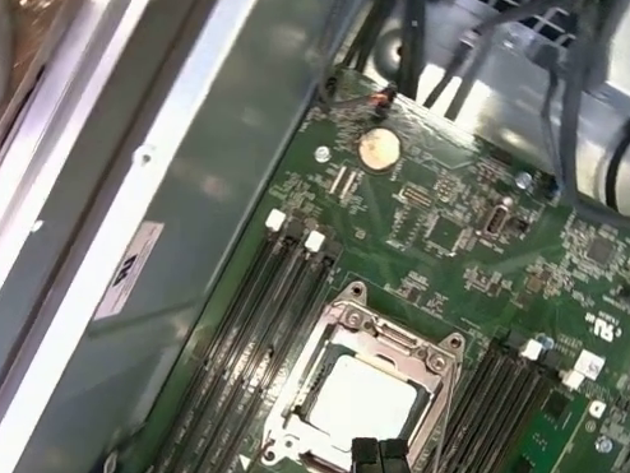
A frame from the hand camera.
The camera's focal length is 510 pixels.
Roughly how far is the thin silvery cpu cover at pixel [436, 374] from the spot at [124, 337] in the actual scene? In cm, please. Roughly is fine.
15 centimeters
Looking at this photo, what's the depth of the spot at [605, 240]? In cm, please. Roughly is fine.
25 centimeters
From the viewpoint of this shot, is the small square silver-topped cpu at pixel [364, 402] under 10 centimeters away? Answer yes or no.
no
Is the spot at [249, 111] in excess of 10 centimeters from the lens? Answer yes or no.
yes
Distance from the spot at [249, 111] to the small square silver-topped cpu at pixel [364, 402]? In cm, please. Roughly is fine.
15 centimeters
